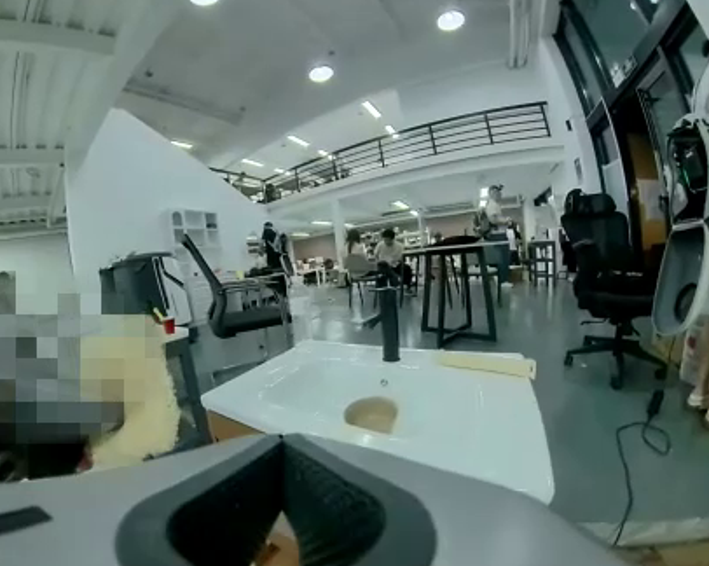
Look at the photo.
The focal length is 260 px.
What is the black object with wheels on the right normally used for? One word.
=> Sitting
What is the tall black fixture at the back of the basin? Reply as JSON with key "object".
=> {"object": "faucet"}
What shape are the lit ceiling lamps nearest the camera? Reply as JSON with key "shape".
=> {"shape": "round"}
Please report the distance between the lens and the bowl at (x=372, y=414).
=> 0.55 metres.
